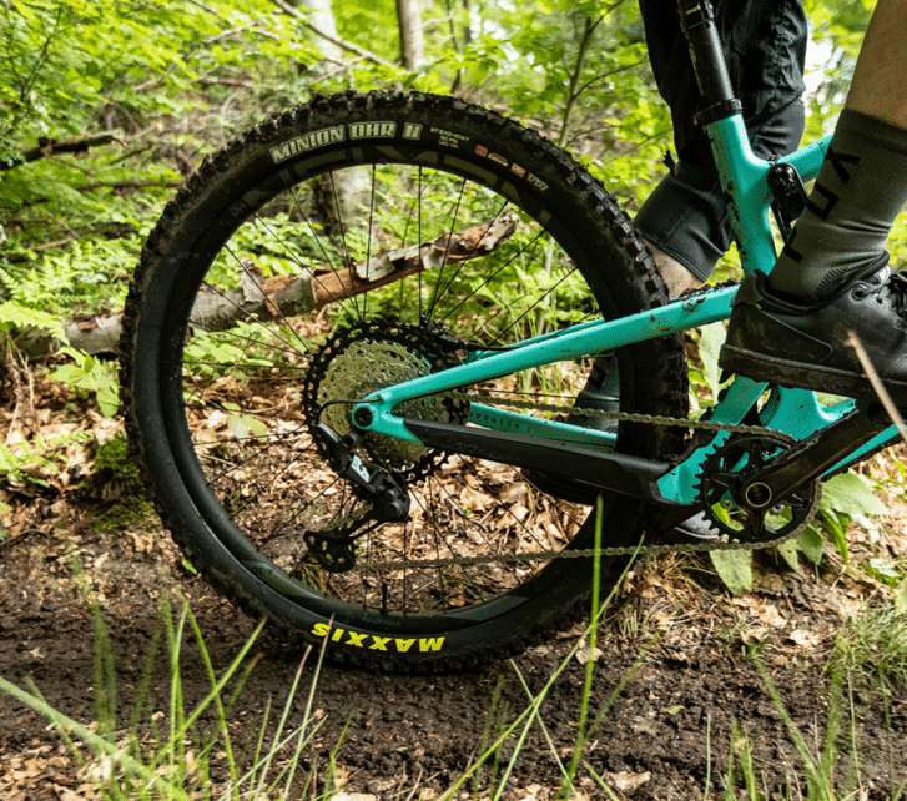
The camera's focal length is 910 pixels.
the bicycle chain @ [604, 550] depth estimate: 103.9 centimeters
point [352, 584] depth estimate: 134.1 centimeters
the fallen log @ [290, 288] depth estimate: 157.3 centimeters
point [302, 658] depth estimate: 115.5 centimeters
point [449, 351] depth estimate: 114.6 centimeters
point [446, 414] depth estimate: 113.5 centimeters
